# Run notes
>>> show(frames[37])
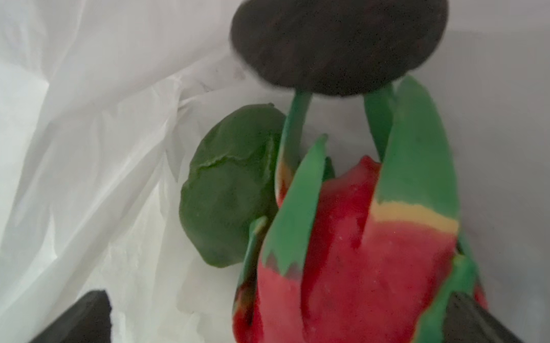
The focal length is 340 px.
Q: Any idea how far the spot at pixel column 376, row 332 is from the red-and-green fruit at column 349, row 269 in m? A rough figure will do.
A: About 0.02 meters.
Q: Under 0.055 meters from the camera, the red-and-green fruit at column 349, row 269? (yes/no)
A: No.
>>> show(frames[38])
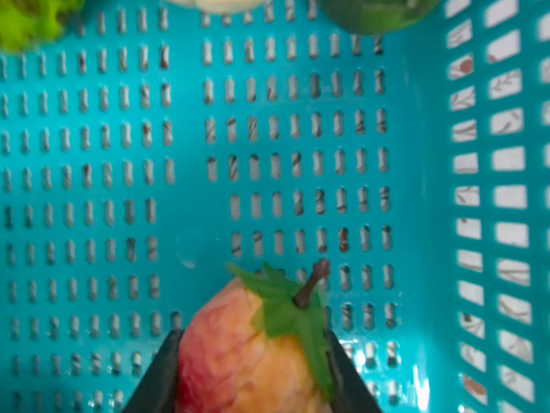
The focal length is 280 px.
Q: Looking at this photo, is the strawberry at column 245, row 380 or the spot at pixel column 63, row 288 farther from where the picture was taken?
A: The spot at pixel column 63, row 288.
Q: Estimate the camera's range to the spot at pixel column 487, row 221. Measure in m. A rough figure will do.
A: About 0.11 meters.
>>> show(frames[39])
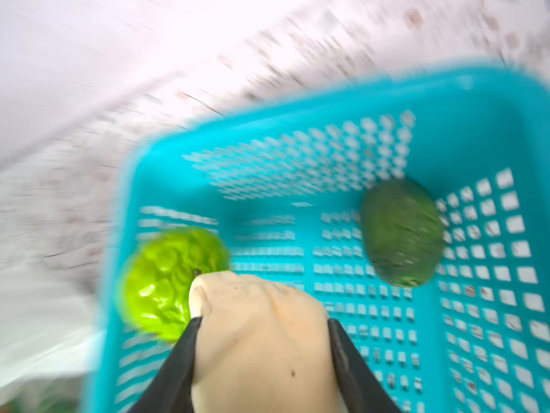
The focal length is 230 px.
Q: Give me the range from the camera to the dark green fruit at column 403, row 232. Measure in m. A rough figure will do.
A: About 0.16 meters.
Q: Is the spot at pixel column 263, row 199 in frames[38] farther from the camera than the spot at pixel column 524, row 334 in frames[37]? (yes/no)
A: No.
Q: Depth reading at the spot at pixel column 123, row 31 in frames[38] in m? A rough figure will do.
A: About 0.11 meters.
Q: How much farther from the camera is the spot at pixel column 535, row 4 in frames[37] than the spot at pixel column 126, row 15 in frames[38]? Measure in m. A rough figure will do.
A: 0.06 meters.
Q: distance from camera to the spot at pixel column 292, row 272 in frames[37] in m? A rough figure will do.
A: About 0.13 meters.
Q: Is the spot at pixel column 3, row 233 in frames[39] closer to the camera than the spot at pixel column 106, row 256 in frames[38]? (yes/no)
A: No.
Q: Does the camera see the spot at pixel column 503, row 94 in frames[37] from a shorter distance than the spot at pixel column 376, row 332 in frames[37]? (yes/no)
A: No.
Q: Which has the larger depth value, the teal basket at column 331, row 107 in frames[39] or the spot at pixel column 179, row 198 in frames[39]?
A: The spot at pixel column 179, row 198 in frames[39].
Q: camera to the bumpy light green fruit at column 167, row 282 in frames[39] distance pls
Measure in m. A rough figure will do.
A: About 0.15 meters.
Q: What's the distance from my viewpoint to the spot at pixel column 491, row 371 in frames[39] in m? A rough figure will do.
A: About 0.15 meters.
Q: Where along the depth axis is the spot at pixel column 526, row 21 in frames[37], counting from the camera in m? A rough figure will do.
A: About 0.18 meters.
